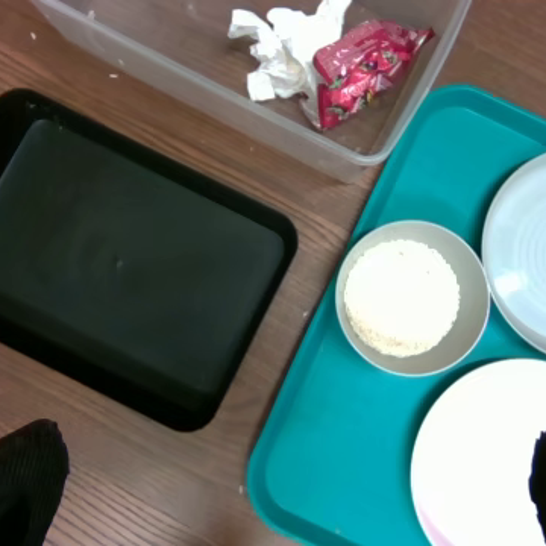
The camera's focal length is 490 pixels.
gripper pushed 0.23 m where it points... still short of the bowl at (414, 229)? (yes/no) -> Yes.
Left of the end effector or right of it, where's the bowl at (414, 229)? -> Right.
Quick one: lateral offset from the jaws to the black tray at (91, 252)? -> 0.178 m left.
Tell me the end-effector-frame translation to the teal serving tray at (331, 457). -> 0.026 m right, then 0.247 m down, then 0.232 m forward.
